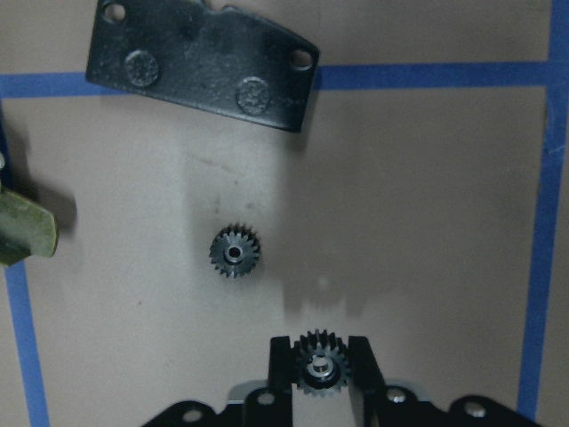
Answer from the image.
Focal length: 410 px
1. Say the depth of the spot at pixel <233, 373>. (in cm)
19.9 cm
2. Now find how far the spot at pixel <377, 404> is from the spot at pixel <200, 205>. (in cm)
11.2 cm
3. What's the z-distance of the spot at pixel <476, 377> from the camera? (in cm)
20.0 cm
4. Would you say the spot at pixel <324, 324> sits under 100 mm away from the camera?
no
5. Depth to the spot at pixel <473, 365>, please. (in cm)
19.9 cm
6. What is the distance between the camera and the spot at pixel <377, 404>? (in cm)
10.8 cm
